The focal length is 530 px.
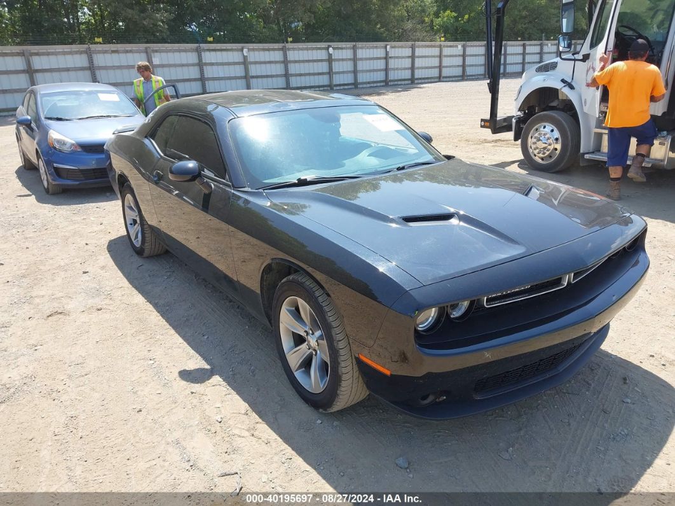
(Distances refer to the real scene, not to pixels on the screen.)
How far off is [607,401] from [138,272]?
405 centimetres

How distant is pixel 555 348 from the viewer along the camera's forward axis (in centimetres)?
250

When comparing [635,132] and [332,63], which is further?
[332,63]

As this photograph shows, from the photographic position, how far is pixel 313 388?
2896mm

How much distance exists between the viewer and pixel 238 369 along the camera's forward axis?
3.42m

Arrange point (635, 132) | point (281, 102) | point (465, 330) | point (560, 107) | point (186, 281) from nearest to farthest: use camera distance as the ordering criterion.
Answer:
point (465, 330)
point (281, 102)
point (186, 281)
point (635, 132)
point (560, 107)

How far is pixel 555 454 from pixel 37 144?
8255 millimetres

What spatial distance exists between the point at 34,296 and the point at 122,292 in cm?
78

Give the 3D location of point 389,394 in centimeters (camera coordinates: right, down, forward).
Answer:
(24, 64, 240)

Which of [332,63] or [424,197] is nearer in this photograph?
[424,197]

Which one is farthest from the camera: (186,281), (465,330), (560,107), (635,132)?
(560,107)

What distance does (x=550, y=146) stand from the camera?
8031 mm

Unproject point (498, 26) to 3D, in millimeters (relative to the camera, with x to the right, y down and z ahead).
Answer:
(2726, -3828, 8938)

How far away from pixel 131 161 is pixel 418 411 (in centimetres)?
375

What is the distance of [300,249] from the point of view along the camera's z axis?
2.73 meters

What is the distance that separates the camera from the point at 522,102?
852cm

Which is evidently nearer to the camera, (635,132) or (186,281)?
(186,281)

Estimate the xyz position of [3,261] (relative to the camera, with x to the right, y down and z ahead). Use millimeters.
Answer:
(-3492, 86, 5523)

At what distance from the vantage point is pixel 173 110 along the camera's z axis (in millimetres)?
4527

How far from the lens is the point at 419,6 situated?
4241 cm

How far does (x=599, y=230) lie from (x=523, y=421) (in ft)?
3.59

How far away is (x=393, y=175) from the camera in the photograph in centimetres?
354

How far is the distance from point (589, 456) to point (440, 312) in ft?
3.54
